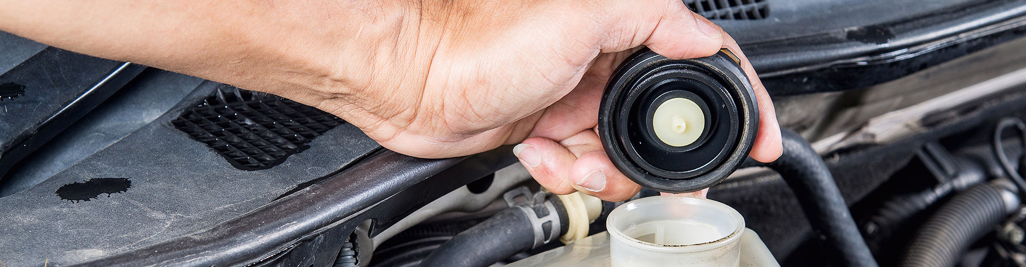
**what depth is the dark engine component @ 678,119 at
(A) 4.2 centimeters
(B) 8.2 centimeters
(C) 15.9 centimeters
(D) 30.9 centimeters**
D

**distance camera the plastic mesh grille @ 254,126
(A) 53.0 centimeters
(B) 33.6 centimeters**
B

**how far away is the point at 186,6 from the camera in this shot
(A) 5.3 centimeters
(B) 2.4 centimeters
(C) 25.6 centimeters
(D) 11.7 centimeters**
C

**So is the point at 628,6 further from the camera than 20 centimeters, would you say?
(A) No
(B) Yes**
B

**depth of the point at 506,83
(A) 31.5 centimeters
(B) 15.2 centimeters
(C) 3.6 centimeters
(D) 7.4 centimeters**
A

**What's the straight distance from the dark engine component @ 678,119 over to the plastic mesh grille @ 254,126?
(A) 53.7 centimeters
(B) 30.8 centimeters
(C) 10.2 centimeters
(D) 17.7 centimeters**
D

